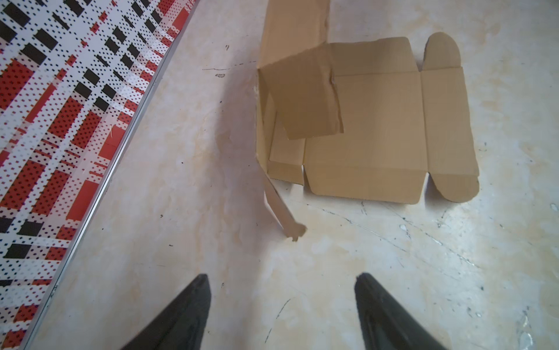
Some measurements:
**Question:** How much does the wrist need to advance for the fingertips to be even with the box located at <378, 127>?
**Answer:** Around 17.2 centimeters.

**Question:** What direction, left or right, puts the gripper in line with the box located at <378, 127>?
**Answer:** Right.

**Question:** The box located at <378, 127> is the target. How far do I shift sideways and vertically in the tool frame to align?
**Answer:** 11.7 centimeters to the right and 2.7 centimeters up.

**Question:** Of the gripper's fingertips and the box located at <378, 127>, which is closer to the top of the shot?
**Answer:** The box located at <378, 127>.

